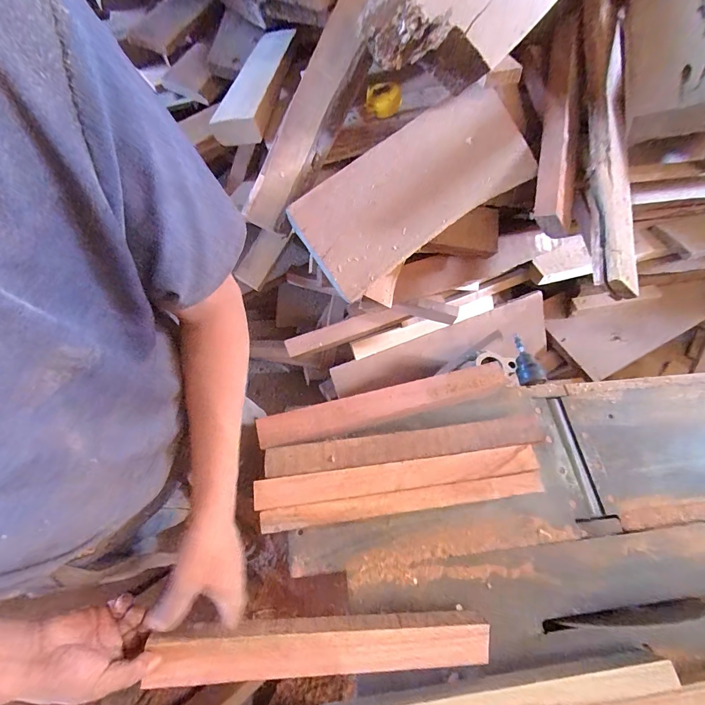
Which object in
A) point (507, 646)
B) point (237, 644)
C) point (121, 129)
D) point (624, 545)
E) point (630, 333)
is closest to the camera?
point (121, 129)

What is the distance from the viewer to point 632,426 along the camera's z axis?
2.214 ft

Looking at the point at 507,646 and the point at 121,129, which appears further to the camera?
the point at 507,646

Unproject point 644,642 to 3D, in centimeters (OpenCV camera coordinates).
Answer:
(41.7, 41.4, 51.3)

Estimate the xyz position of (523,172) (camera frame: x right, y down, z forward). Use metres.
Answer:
(0.370, -0.391, 0.778)

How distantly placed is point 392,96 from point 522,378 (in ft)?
2.158

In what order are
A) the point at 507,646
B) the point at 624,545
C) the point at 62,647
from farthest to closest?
the point at 624,545 → the point at 507,646 → the point at 62,647

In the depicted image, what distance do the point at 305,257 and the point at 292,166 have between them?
263 mm

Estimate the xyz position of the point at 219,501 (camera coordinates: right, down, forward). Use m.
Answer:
(-0.138, 0.154, 0.372)

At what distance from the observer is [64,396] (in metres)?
0.234

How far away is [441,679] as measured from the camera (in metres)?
0.484

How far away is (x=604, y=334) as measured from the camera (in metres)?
1.226

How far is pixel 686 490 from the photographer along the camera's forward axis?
62.3 centimetres

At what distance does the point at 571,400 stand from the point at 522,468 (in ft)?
0.695

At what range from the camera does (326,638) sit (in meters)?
0.445

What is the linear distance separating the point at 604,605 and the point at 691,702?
0.117 meters

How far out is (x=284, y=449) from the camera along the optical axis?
56.0 cm

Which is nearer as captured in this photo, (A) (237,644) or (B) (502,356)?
(A) (237,644)

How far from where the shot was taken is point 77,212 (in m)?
0.192

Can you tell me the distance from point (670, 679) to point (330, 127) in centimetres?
102.8

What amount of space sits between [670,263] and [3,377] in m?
1.606

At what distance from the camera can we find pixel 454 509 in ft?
1.901

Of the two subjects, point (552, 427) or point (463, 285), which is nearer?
point (552, 427)
